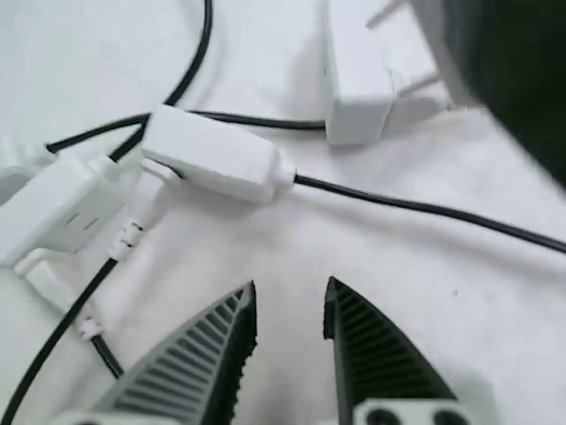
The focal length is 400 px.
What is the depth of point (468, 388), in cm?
12.9
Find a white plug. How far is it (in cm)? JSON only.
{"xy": [217, 160], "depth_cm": 13.0}
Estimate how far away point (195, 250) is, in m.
0.142
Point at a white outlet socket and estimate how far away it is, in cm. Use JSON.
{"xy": [52, 207], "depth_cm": 14.1}
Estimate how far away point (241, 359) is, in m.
0.107
